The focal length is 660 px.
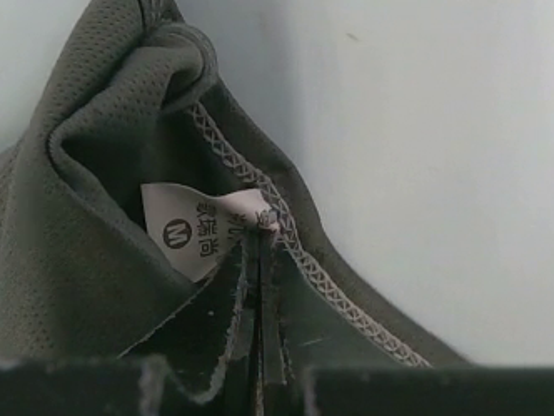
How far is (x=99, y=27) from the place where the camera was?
0.125 meters

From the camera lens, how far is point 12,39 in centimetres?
13.9

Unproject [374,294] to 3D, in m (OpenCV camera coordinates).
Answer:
(0.023, 0.021, 0.159)

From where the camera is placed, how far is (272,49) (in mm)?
142

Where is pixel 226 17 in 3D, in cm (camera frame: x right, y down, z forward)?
(-1.1, -4.1, 14.0)

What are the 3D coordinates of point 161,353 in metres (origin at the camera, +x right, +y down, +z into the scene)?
(-0.015, 0.018, 0.083)

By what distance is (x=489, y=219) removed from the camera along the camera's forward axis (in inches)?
6.17

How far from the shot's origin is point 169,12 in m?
0.137

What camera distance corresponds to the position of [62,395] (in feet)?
0.112

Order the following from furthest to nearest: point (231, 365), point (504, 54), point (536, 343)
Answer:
point (536, 343), point (504, 54), point (231, 365)

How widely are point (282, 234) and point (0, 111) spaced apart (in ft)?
0.226

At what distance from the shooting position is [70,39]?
0.125 metres

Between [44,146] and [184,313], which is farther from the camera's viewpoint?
[44,146]

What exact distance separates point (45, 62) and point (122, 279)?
0.166 feet

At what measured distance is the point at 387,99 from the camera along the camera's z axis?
0.147 metres

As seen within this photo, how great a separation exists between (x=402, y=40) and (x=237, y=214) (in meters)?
0.053

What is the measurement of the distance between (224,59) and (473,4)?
0.056 metres

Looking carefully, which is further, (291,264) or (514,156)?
(514,156)

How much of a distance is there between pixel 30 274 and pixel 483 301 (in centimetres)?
10.6

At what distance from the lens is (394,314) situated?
16.0cm

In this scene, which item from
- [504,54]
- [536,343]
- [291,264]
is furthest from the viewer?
[536,343]

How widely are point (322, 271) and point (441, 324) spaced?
1.38 inches
